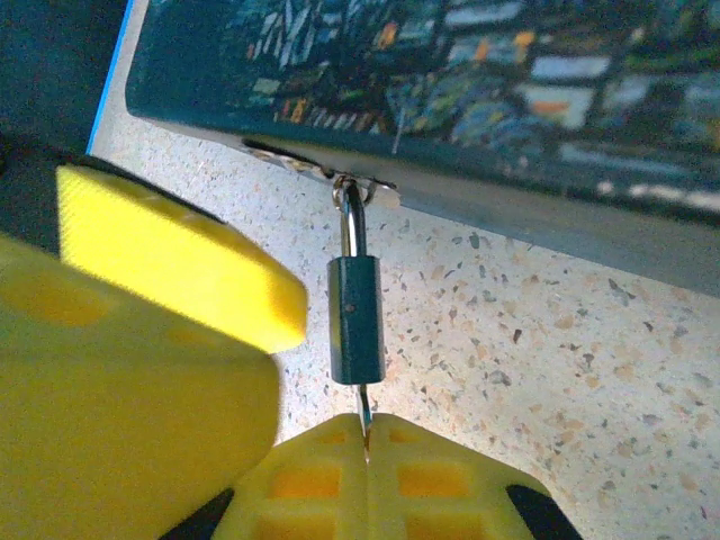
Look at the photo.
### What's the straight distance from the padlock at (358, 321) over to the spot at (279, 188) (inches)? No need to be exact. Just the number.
5

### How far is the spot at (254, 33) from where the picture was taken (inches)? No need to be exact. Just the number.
3

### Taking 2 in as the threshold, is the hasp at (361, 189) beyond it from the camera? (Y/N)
Y

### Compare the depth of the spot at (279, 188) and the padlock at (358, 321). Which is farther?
spot at (279, 188)

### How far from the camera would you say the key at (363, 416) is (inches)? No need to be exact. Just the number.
3

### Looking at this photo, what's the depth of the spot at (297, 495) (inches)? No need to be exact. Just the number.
3

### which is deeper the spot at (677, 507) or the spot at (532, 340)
spot at (532, 340)

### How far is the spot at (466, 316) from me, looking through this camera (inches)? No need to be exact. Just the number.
5

